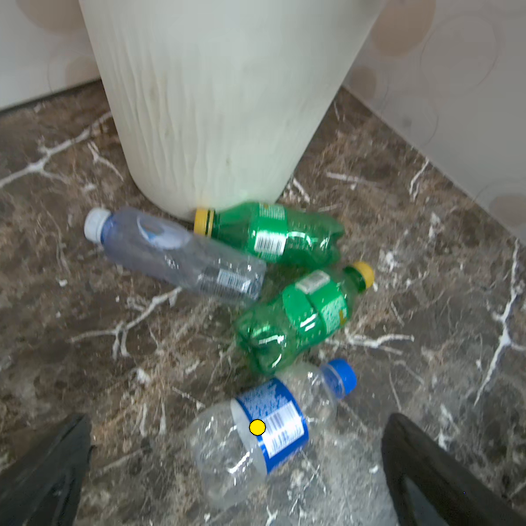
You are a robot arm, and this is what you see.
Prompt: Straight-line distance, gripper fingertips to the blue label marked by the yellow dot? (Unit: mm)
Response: 145 mm

